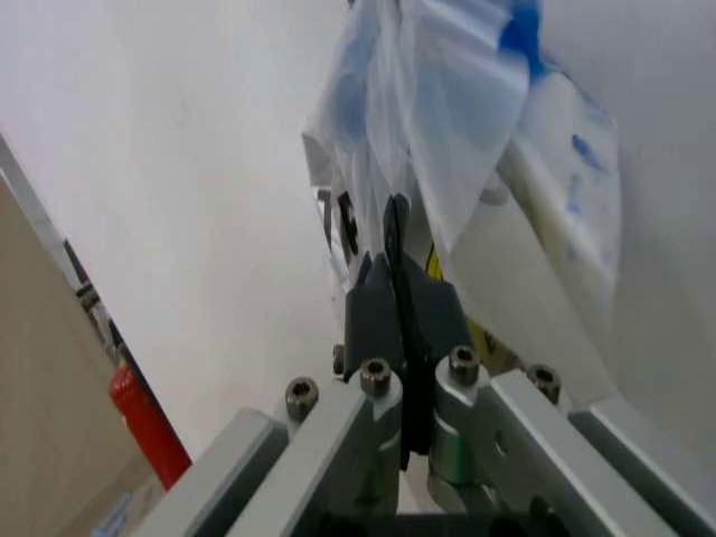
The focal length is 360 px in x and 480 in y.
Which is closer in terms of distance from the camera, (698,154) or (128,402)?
(698,154)

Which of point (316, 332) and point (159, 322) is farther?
point (159, 322)

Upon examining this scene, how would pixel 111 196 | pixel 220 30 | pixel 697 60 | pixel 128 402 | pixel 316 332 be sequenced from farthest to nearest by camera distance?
pixel 128 402 > pixel 111 196 > pixel 316 332 > pixel 220 30 > pixel 697 60

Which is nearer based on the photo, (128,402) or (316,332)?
(316,332)

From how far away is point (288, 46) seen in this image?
0.33 metres

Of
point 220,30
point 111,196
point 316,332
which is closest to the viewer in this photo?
point 220,30

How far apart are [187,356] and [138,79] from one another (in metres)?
0.35

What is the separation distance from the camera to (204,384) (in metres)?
0.66

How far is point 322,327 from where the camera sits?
44.5 cm

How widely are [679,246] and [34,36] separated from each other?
0.80 metres

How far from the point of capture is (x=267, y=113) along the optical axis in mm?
372

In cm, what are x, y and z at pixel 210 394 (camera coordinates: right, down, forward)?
(-25.9, 16.7, 65.5)

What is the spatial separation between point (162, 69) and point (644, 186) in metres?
0.48

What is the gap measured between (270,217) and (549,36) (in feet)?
0.99

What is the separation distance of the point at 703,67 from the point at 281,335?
1.448ft

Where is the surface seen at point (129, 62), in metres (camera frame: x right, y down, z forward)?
(-0.281, -0.197, 0.448)

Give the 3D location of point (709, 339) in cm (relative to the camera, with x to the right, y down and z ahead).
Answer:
(25.0, 3.5, 25.0)

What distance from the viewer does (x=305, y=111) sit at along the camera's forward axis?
34.9 cm

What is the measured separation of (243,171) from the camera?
419 mm

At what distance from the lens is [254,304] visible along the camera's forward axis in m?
0.50

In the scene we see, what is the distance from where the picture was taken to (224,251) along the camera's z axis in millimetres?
487

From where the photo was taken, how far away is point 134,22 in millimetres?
419

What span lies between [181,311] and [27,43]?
1.256ft
